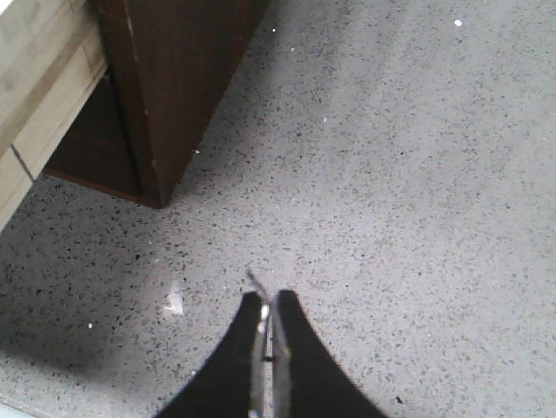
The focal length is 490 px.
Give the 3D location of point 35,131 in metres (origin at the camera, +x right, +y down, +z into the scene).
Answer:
(-0.084, -0.027, 0.169)

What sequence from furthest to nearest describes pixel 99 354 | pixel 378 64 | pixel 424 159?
pixel 378 64, pixel 424 159, pixel 99 354

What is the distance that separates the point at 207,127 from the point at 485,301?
0.685ft

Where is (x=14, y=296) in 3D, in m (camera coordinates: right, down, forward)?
(-0.143, 0.048, 0.270)

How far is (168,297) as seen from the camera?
10.92 inches

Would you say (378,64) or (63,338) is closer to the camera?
(63,338)

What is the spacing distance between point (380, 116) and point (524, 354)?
7.10 inches

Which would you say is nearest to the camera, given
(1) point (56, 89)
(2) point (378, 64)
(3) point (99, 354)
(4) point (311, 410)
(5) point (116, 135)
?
(4) point (311, 410)

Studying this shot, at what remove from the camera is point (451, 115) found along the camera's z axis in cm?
36.8

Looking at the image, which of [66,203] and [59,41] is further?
[66,203]

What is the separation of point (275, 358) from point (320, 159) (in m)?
0.238

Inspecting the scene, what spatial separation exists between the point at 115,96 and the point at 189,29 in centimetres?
5.5

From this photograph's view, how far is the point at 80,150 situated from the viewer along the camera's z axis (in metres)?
0.263

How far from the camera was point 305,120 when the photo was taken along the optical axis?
1.154 ft

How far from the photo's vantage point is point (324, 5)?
417 mm

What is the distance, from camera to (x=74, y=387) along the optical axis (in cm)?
25.1

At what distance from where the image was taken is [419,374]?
0.890ft

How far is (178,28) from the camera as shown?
22.6 centimetres

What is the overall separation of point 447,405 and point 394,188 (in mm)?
134

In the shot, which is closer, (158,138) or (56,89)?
(56,89)

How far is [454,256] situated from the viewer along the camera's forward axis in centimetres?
30.9

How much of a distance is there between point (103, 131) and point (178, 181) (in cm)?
7.7

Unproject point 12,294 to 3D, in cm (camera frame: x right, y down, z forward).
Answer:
(-14.4, 4.6, 27.0)
